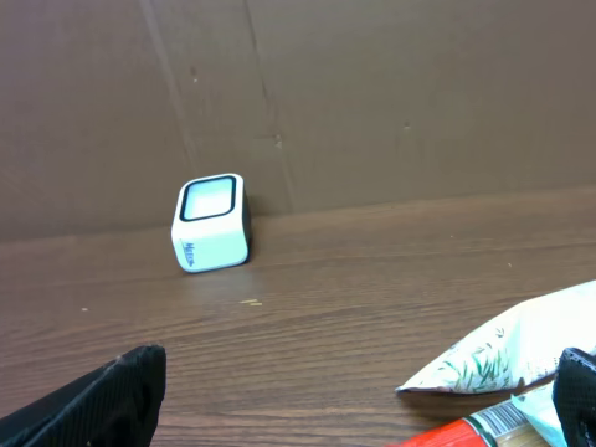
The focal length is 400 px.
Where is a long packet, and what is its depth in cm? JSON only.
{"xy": [594, 314], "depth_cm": 29.6}
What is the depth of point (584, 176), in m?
0.59
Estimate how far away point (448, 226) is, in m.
0.54
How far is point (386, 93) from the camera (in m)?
0.56
